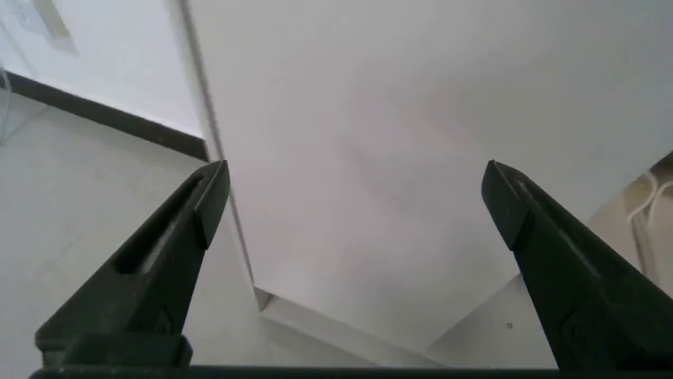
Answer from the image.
Input: Please tell me the depth of the spot at (19, 182) as seen from the camera. In centimetres, please. Answer in JSON.
Output: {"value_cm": 71.4}
Input: Please tell me the depth of the spot at (302, 222) as seen from the camera. In centimetres, please. Answer in JSON.
Output: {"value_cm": 32.2}
Input: Please tell me the depth of the spot at (45, 267) as seen from the camera. In centimetres, please. Answer in JSON.
Output: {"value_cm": 61.3}
